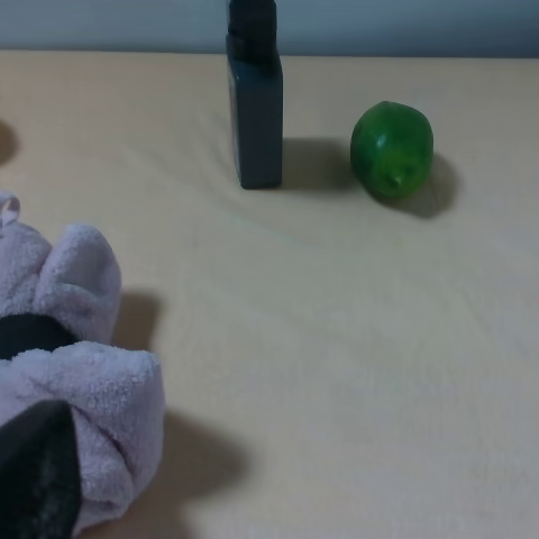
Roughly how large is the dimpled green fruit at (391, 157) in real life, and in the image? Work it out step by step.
Actual size ≈ 7.2 cm
Opposite edges: (391, 102), (391, 197)
Apparent size = 197 − 102 = 95 px
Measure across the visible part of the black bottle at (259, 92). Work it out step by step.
Actual size ≈ 3.5 cm
Opposite edges: (231, 95), (282, 91)
Apparent size = √((282 − 231)² + (95 − 91)²) = 51 px
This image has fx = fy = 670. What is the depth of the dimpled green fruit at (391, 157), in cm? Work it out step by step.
Distance = focal length × actual size / apparent size = 670 × 7.2 / 95 = 50.8 cm
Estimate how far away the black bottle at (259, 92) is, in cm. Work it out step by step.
Distance = focal length × actual size / apparent size = 670 × 3.5 / 51 = 46.0 cm
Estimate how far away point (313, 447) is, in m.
0.393
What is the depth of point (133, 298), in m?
0.457
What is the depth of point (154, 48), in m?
0.663
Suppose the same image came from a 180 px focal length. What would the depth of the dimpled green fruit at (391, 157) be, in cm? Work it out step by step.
Distance = focal length × actual size / apparent size = 180 × 7.2 / 95 = 13.6 cm
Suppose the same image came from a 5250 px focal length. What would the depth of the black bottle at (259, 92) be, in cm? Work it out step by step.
Distance = focal length × actual size / apparent size = 5250 × 3.5 / 51 = 360.3 cm
